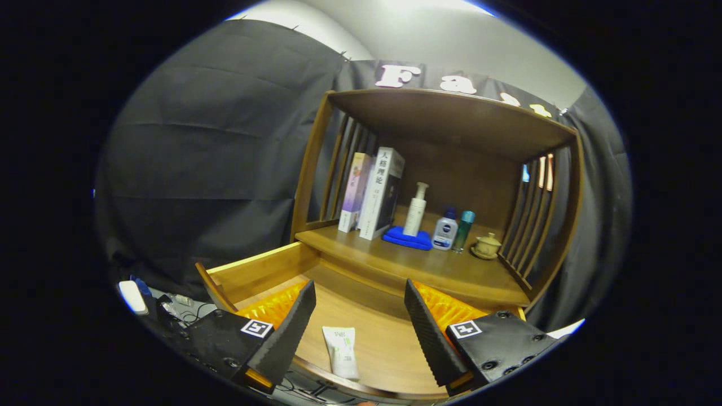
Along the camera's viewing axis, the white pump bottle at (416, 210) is 51.8 centimetres out.
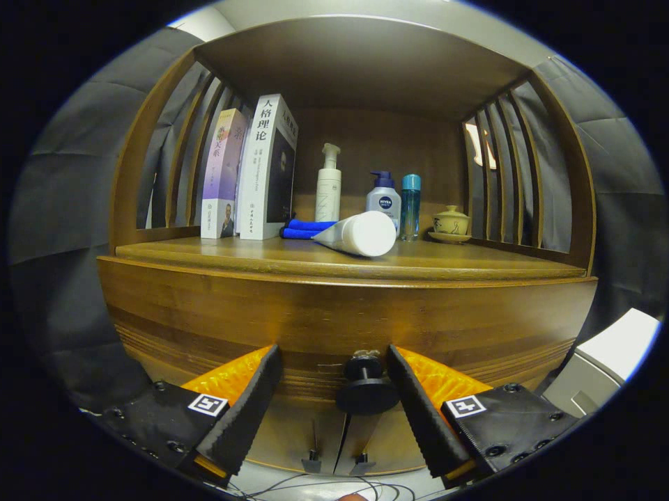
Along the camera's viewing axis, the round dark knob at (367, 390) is 10.3 centimetres out.
